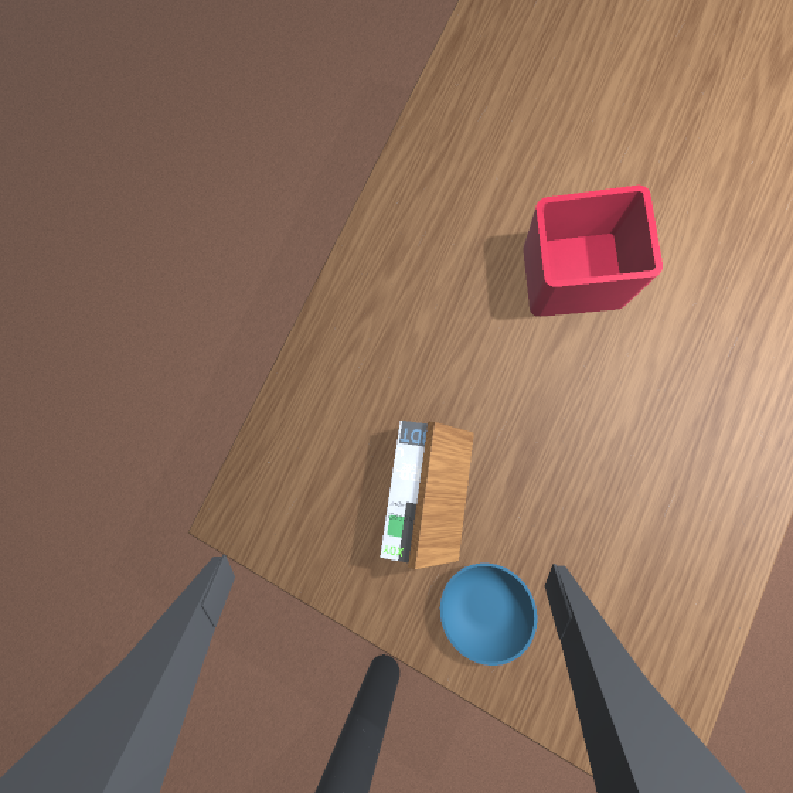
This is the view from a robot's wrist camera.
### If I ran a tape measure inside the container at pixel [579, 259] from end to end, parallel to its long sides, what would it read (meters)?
0.096

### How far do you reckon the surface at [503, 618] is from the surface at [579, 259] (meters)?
0.412

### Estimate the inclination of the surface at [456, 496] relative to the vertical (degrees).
31

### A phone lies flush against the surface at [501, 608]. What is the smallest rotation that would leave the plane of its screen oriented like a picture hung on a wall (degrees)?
89

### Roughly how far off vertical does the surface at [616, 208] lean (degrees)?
0

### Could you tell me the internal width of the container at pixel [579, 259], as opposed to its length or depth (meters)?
0.085

